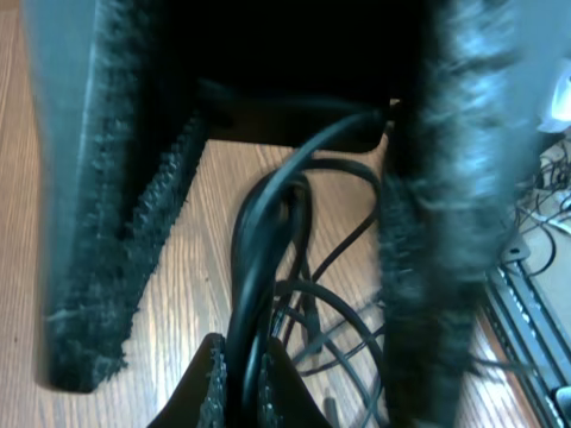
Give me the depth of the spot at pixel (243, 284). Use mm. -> Roughly 94 millimetres
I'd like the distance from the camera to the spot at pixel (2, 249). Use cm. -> Roughly 45.2 centimetres
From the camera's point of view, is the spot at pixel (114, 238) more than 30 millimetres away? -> Yes
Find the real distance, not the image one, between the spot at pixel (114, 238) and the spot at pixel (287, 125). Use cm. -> Roughly 6.0 centimetres
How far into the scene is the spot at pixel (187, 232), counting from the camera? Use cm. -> Roughly 47.6 centimetres
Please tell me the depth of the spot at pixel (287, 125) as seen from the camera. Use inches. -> Roughly 4.2 inches
